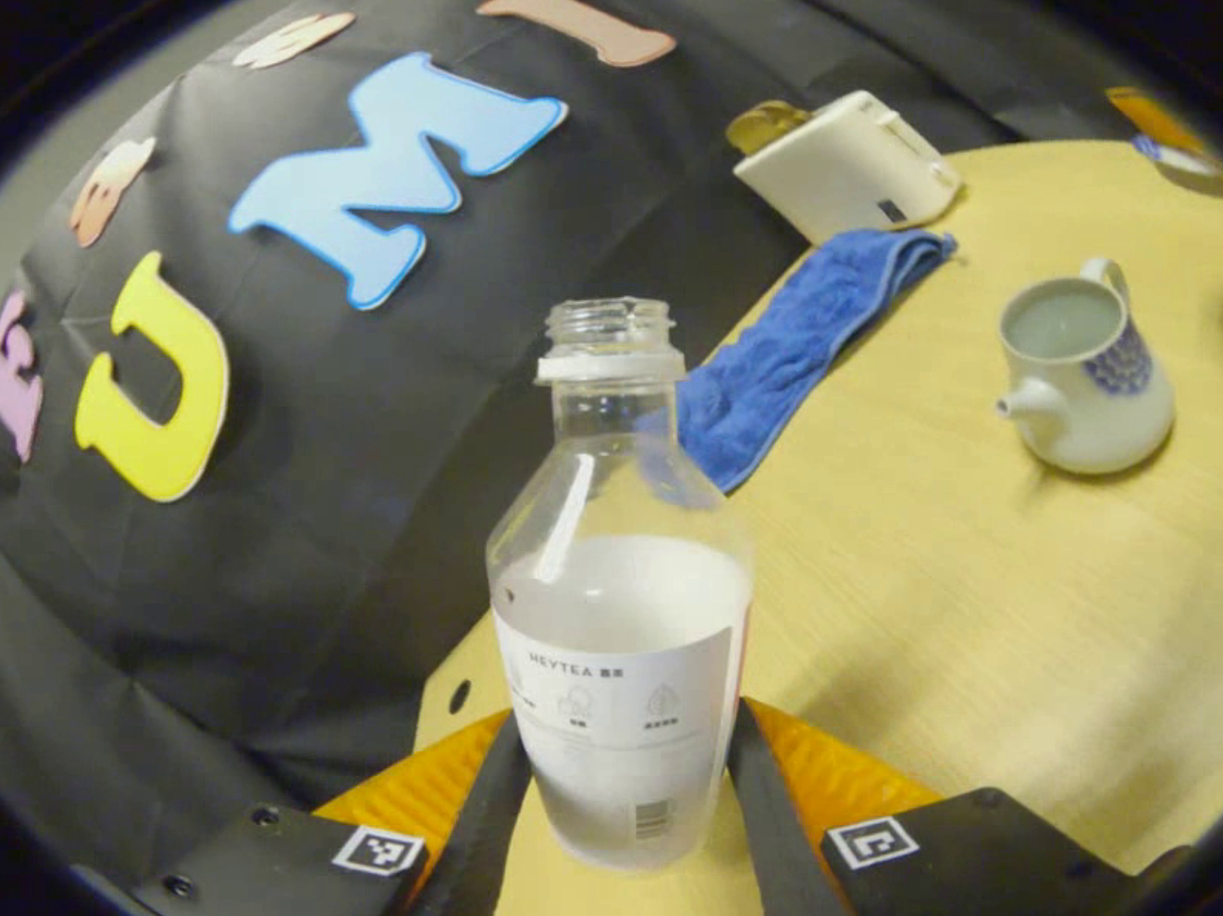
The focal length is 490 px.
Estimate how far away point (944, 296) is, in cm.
28.4
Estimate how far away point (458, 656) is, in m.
0.688
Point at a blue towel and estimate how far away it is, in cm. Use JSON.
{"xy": [744, 390], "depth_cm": 42.5}
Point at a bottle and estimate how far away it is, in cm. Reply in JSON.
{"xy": [621, 567], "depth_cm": 9.4}
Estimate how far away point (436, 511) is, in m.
0.619
